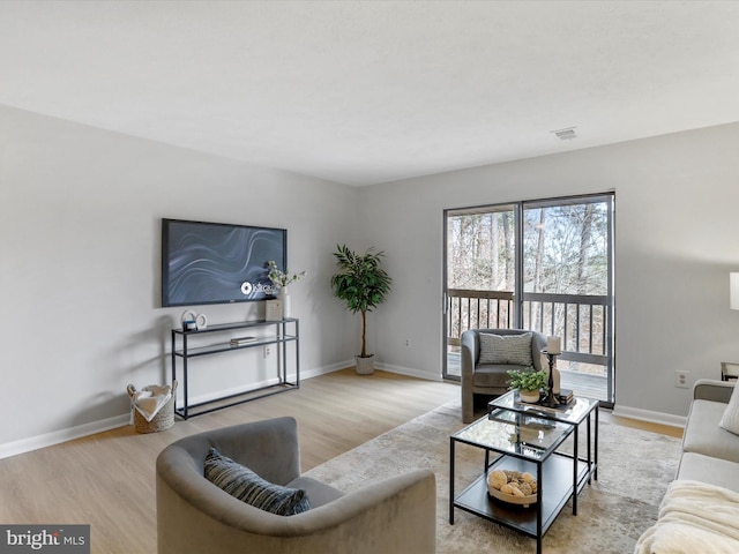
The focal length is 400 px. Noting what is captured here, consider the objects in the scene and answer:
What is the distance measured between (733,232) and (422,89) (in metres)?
2.88

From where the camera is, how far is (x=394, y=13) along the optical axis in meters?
1.89

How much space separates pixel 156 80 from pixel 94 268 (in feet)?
5.84

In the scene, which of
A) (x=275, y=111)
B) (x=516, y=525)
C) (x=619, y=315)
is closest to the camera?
(x=516, y=525)

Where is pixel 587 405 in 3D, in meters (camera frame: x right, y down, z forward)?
(1.42, 0.84, 2.61)

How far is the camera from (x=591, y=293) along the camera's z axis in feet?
13.4

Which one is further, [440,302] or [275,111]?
[440,302]

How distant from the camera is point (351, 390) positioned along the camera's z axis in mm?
4664

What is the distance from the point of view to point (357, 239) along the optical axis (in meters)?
5.91

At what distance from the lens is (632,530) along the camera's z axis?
2.12m

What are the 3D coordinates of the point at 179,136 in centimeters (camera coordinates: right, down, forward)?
(-174, -129, 366)

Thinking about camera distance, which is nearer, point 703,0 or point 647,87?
point 703,0

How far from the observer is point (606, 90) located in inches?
107

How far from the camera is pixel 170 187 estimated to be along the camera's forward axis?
3.90 m

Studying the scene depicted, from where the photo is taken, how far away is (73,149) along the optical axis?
3.31 metres

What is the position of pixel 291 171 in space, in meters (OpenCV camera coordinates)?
(-0.97, -1.31, 4.96)

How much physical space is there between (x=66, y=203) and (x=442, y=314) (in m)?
4.01

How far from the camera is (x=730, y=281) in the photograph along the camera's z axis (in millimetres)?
3131

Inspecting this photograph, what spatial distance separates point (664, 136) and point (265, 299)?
14.1 feet

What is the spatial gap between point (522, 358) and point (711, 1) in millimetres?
2887

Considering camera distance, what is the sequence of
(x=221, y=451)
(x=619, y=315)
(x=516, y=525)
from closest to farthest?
(x=221, y=451) < (x=516, y=525) < (x=619, y=315)

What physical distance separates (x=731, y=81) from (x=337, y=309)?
4.52 meters

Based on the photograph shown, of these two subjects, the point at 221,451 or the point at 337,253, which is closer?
the point at 221,451
